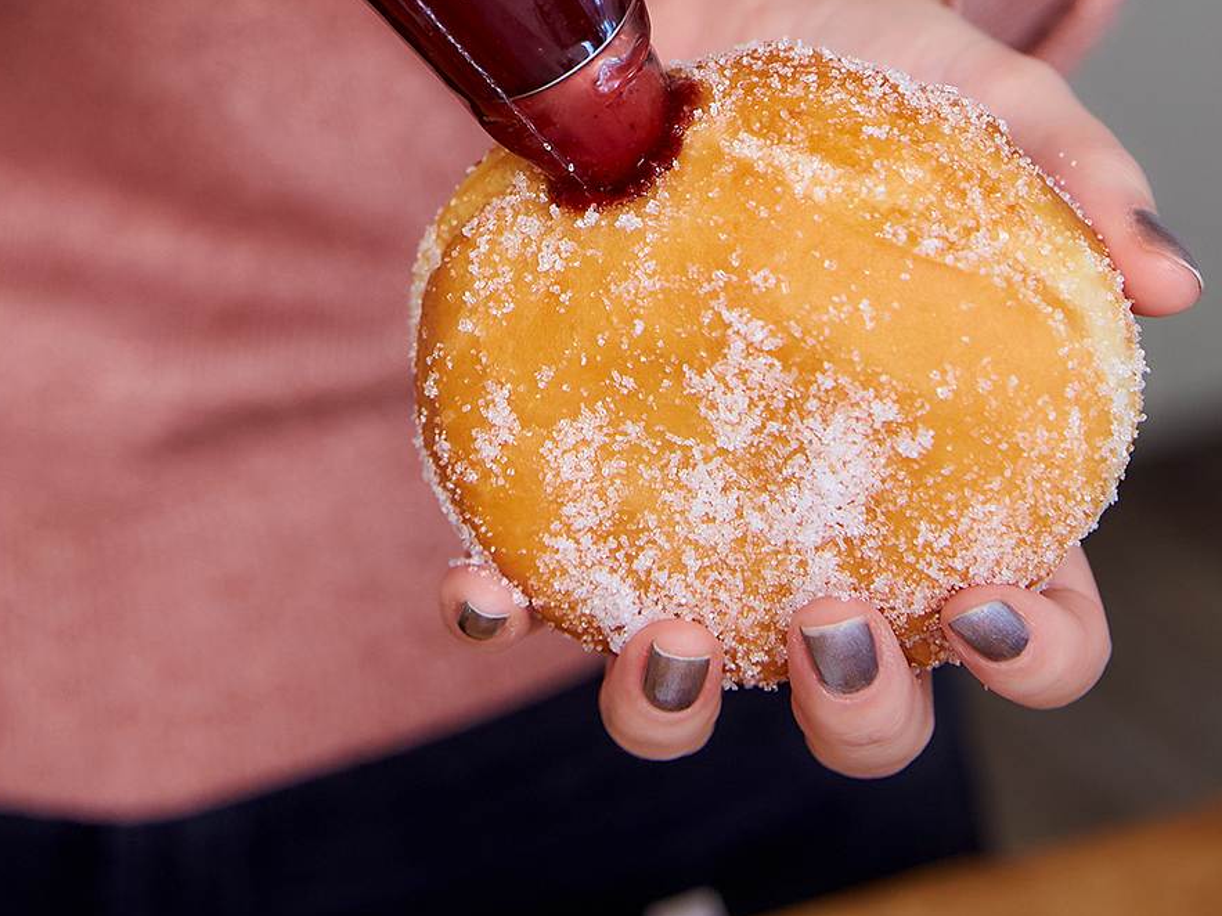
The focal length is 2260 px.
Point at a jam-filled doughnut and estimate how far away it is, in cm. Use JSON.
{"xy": [778, 367], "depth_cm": 27.3}
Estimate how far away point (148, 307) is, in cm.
36.9
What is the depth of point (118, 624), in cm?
38.5
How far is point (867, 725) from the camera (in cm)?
28.3
